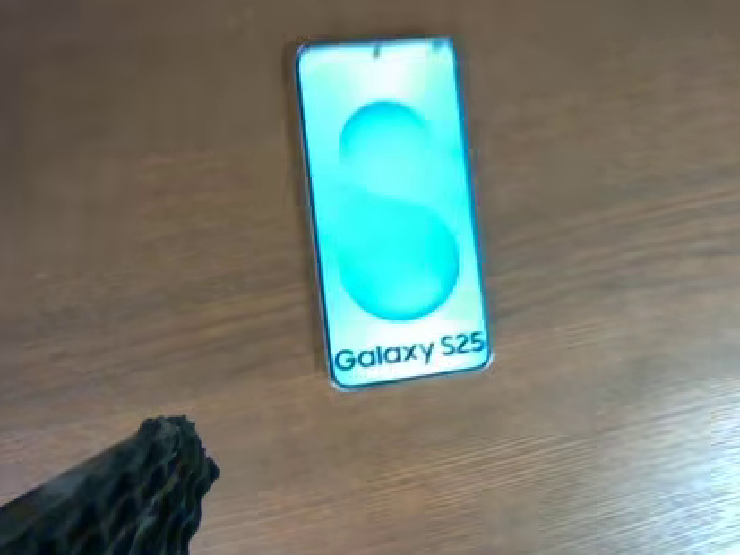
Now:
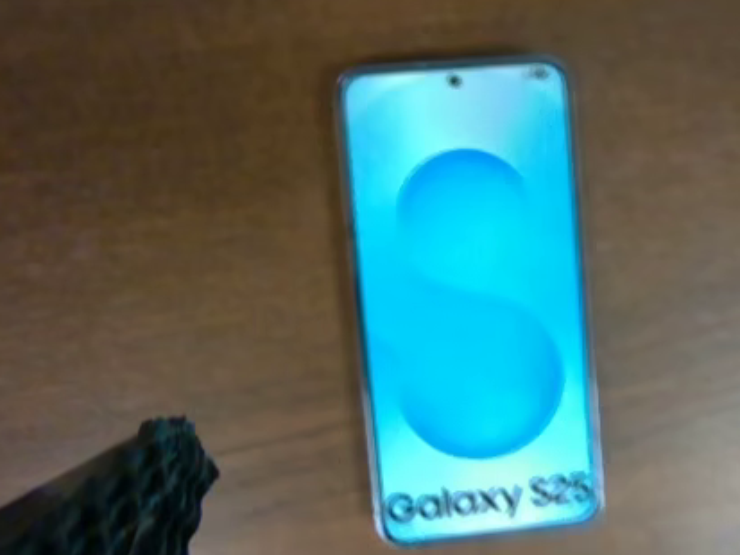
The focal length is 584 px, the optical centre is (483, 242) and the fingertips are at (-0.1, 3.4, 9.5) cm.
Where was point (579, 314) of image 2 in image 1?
[471, 219]
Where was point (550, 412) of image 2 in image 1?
[453, 288]
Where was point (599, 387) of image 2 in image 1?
[488, 272]
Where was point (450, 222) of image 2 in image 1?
[376, 152]
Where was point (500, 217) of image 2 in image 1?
[412, 148]
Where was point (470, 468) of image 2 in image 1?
[396, 328]
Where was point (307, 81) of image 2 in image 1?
[270, 55]
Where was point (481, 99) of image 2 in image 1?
[396, 65]
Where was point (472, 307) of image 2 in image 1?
[394, 212]
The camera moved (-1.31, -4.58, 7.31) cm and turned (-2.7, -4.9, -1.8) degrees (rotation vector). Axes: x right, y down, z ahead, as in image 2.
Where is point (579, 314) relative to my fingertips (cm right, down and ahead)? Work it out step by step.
Match in image 1: (471, 219)
Lens distortion: small
With the camera's turn undone = (471, 219) rotated by (2.7, 4.9, 1.8) degrees = (522, 192)
Shift in y = 192 - 314 = -122 px
Pixels from centre = 192 - 242 = -50 px
Depth = (focal length * move down - pixels from centre * move ahead) / shift = (584 * (-4.58) - (-50) * 7.31) / (-122) = (-2674.72 - (-365.5)) / (-122) = -2309.22 / (-122) = 18.9 cm
Right of the camera = (x - centre x) * depth / focal length = (579 - 483) * 18.9 / 584 = 3.1 cm
Down from the camera = (y - centre y) * depth / focal length = (314 - 242) * 18.9 / 584 = 2.3 cm
Offset = (right, down, depth) - fingertips = (3.1, 2.3, 18.9) - (-0.1, 3.4, 9.5) = (3.2, -1.1, 9.4) cm
Between the fingers? no
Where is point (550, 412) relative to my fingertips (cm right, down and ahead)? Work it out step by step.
Match in image 1: (453, 288)
Lens distortion: small
With the camera's turn undone = (453, 288) rotated by (2.7, 4.9, 1.8) degrees = (502, 260)
Shift in y = 260 - 412 = -152 px
Pixels from centre = 260 - 242 = 18 px
Depth = (focal length * move down - pixels from centre * move ahead) / shift = (584 * (-4.58) - 18 * 7.31) / (-152) = (-2674.72 - 131.58) / (-152) = -2806.3 / (-152) = 18.5 cm
Right of the camera = (x - centre x) * depth / focal length = (550 - 483) * 18.5 / 584 = 2.1 cm
Down from the camera = (y - centre y) * depth / focal length = (412 - 242) * 18.5 / 584 = 5.4 cm
Offset = (right, down, depth) - fingertips = (2.1, 5.4, 18.5) - (-0.1, 3.4, 9.5) = (2.2, 2.0, 9.0) cm
Between the fingers? no
